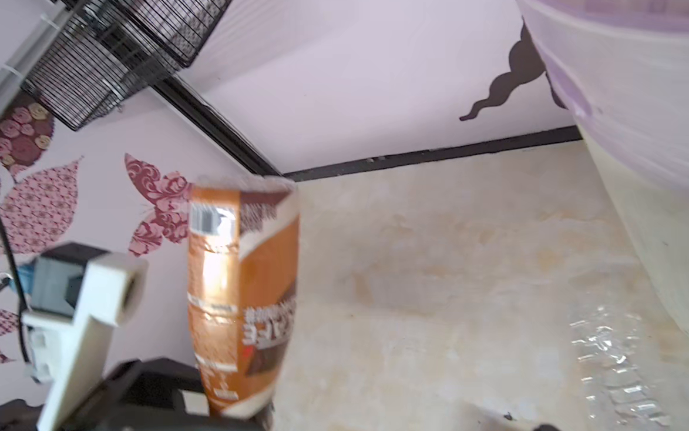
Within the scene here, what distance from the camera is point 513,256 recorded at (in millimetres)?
428

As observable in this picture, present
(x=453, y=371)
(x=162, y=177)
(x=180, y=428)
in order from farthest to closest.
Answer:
(x=162, y=177) → (x=453, y=371) → (x=180, y=428)

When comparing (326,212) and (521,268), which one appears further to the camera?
(326,212)

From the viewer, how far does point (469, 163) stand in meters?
0.54

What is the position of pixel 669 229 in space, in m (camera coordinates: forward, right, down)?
(0.182, 0.147, 0.006)

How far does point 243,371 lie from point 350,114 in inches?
19.74

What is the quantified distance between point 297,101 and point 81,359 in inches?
20.85

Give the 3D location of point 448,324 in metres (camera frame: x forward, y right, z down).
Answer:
(0.434, 0.113, 0.112)

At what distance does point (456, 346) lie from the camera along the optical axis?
414 millimetres

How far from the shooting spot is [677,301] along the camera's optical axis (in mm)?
255

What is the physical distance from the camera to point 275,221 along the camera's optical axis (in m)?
0.19

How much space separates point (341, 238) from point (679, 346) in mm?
416

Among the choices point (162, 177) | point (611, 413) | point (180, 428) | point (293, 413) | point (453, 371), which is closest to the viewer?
point (180, 428)

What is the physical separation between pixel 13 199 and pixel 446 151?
2.105ft

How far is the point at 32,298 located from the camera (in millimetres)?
194

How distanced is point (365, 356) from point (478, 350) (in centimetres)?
14.1

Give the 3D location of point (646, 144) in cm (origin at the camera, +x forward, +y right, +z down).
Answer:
(14.3, 10.7, -2.3)

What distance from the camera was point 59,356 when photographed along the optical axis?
0.20 metres

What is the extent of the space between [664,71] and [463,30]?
389 mm

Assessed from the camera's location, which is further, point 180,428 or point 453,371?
point 453,371

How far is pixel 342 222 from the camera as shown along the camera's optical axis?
642 mm

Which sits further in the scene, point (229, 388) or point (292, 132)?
point (292, 132)

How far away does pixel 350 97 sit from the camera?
0.61m
